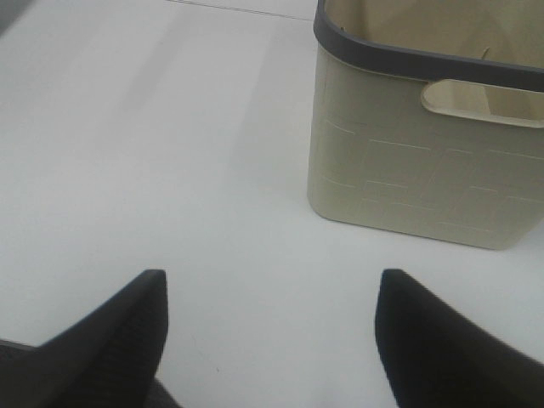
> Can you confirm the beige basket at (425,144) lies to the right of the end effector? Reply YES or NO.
YES
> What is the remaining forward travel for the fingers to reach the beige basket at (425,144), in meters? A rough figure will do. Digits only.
0.19
